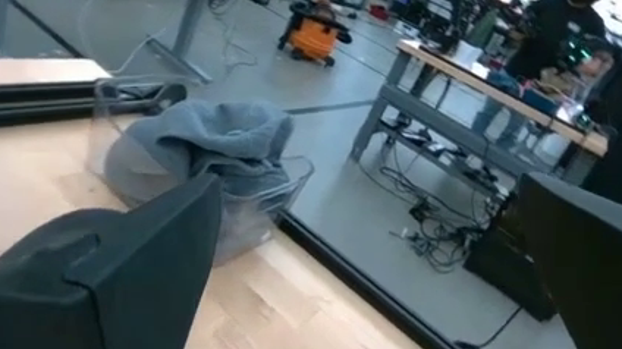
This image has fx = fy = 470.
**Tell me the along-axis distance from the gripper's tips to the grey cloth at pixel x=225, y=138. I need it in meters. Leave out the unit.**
0.334

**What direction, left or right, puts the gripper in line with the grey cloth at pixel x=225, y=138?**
left

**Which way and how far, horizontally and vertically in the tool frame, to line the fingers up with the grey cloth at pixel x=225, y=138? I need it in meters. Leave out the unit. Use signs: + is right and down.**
(-0.107, 0.136)

